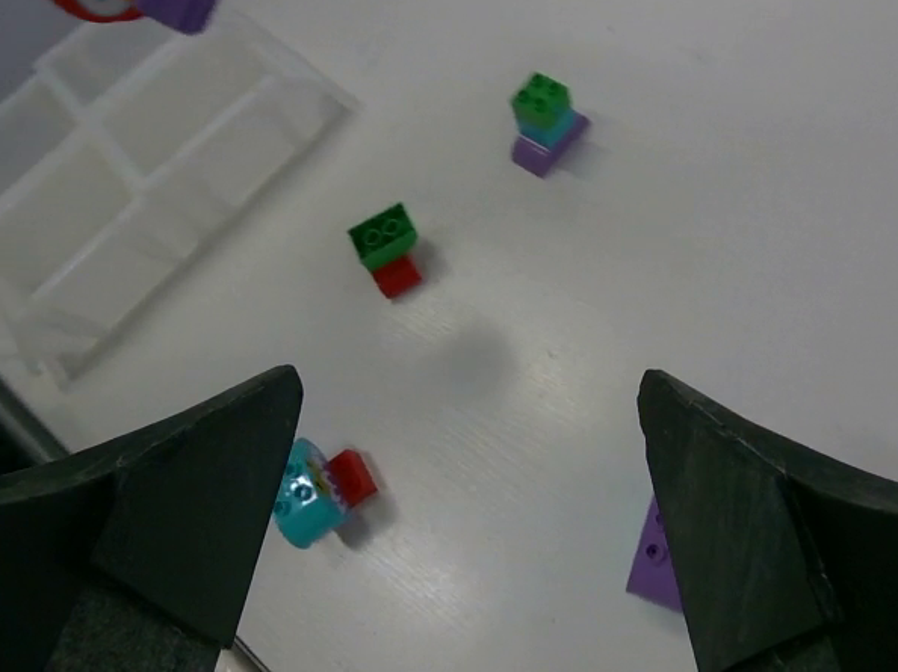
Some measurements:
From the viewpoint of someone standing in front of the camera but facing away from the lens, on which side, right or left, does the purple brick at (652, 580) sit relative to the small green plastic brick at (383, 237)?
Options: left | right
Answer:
right
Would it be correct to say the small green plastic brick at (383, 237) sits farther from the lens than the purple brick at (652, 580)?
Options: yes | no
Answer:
yes
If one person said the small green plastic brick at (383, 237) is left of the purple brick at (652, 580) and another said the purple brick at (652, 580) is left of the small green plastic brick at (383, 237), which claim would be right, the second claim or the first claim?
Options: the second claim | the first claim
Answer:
the first claim
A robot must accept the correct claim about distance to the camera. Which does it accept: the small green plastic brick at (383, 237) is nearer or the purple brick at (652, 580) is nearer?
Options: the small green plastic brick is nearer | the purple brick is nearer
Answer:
the purple brick is nearer
